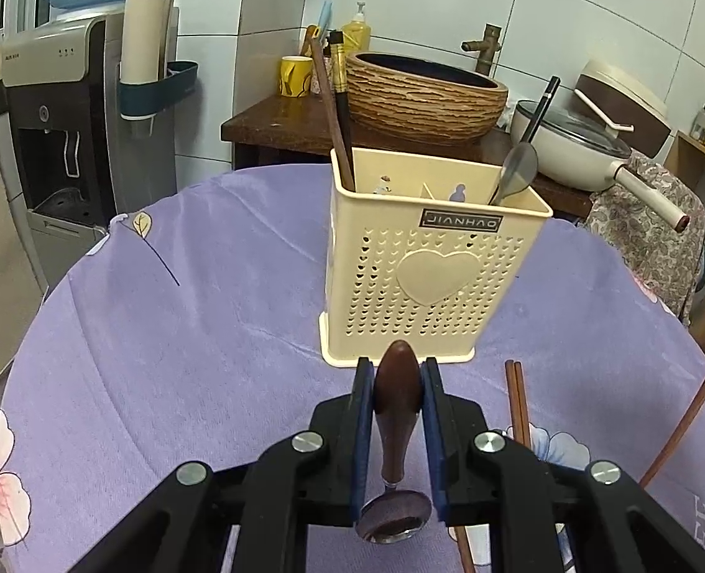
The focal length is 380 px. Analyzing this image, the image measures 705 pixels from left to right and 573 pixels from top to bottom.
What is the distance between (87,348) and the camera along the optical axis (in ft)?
0.880

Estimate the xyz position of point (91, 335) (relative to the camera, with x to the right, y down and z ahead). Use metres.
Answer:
(-0.232, 0.045, 0.278)

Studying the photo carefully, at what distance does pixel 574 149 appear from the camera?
0.601 m

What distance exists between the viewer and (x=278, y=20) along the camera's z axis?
2.570 feet

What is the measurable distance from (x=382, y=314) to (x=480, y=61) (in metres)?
0.902

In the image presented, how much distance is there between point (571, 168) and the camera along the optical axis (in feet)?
2.072

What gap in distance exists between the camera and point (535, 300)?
0.389 metres

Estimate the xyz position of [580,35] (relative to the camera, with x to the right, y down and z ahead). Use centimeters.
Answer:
(64.5, -73.4, 78.4)

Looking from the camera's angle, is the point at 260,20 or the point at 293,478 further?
the point at 260,20

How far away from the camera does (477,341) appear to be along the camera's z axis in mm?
338

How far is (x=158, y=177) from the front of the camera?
0.802m

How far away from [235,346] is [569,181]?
69.3 cm

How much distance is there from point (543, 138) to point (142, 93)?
750mm

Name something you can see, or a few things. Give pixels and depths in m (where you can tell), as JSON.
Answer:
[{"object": "metal spoon", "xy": [516, 173], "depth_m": 0.252}, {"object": "water dispenser", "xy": [59, 117]}, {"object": "round table", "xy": [178, 335], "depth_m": 0.300}, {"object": "woven basin", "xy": [426, 98], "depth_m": 0.641}, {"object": "brown wooden-handled spoon", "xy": [395, 409], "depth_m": 0.112}, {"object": "white pot", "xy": [575, 148], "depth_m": 0.599}]

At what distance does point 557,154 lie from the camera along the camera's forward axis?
0.631 meters

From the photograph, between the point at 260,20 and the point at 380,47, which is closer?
the point at 260,20

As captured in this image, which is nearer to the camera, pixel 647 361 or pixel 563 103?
pixel 647 361

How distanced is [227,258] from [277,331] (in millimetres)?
110
